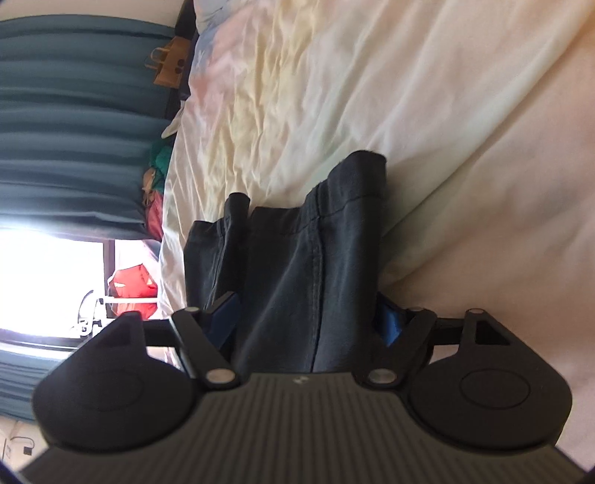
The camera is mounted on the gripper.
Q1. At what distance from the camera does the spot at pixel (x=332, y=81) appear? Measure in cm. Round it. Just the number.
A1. 20

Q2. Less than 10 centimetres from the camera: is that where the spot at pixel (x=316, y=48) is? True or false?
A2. false

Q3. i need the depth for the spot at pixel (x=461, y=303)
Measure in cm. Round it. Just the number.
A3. 11

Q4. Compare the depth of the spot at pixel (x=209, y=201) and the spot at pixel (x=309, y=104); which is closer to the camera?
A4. spot at pixel (x=309, y=104)

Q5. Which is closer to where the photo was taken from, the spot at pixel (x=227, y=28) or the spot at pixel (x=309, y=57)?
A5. spot at pixel (x=309, y=57)

